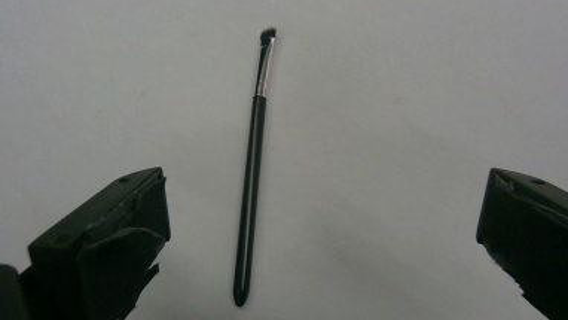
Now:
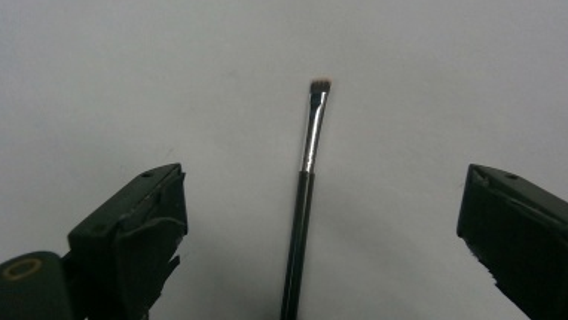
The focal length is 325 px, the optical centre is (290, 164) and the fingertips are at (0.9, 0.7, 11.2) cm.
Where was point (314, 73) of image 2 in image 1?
[264, 25]
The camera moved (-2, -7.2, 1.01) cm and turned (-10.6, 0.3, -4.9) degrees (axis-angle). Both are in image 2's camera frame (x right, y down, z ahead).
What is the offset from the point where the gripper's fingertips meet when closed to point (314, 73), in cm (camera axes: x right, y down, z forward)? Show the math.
Match in image 1: (264, 25)
Lens distortion: small
With the camera's turn undone = (264, 25) rotated by (10.6, -0.3, 4.9) degrees = (275, -55)
Disparity in y = -55 − 73 = -128 px
Pixels from centre = -55 − 164 = -219 px
Depth = (focal length × move down − pixels from centre × move ahead) ÷ disparity = (325 × (-7.2) − (-219) × 1.01) ÷ (-128) = (-2340 − (-221.19)) ÷ (-128) = -2118.81 ÷ (-128) = 16.6 cm
Right of the camera = (x − centre x) × depth ÷ focal length = (314 − 290) × 16.6 ÷ 325 = 1.2 cm
Down from the camera = (y − centre y) × depth ÷ focal length = (73 − 164) × 16.6 ÷ 325 = -4.6 cm
Offset = (right, down, depth) − fingertips = (1.2, -4.6, 16.6) − (0.9, 0.7, 11.2) = (0.3, -5.3, 5.4) cm
Between the fingers? no
